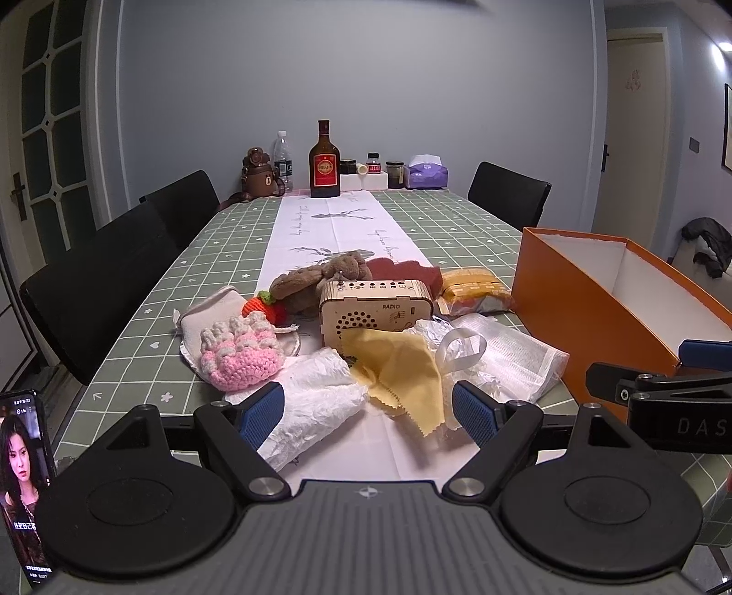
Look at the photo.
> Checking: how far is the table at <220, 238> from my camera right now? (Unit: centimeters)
approx. 70.5 cm
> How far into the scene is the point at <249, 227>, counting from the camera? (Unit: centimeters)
approx. 76.9 cm
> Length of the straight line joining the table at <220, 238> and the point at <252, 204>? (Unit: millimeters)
approx. 327 mm
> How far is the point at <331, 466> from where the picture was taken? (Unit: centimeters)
approx. 24.6 cm
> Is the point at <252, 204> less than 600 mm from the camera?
no
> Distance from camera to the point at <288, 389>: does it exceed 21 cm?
yes
